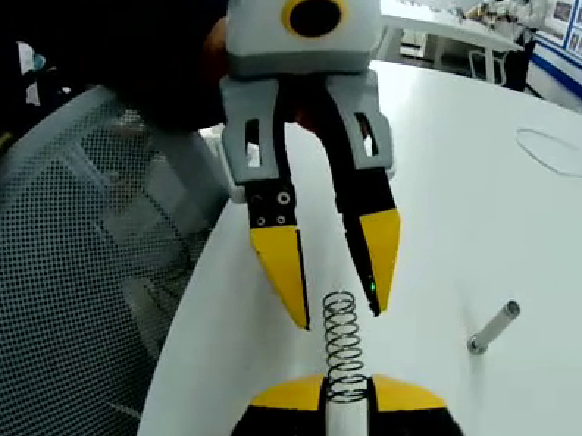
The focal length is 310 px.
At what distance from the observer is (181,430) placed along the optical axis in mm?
162

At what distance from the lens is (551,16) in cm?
205.4

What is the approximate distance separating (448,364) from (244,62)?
22.9 cm

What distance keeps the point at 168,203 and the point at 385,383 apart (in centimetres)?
25.4

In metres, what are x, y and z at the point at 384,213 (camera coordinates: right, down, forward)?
(0.043, -0.002, 0.139)

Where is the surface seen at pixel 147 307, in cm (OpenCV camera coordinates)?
(-12.9, 7.5, 24.4)

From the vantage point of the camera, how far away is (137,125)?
25.4 centimetres

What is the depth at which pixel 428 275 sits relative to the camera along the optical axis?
0.784 feet

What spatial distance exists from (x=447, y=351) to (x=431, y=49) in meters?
3.343

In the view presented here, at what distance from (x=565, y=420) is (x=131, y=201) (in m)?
0.403

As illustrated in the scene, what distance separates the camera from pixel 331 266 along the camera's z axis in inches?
9.95

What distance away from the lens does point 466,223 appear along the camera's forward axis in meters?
0.279

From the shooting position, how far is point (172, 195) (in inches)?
11.51

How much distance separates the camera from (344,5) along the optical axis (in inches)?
4.22

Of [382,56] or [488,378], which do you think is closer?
[488,378]

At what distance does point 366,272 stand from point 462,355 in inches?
4.88

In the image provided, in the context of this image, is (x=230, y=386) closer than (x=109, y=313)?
Yes

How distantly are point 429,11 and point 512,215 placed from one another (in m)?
2.951

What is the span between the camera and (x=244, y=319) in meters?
0.223

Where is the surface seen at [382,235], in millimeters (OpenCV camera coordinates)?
(42, 8, 137)

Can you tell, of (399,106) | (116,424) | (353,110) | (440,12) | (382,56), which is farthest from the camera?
(440,12)

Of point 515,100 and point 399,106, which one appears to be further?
point 515,100

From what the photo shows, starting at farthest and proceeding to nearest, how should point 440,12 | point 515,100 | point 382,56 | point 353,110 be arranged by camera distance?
point 440,12, point 382,56, point 515,100, point 353,110
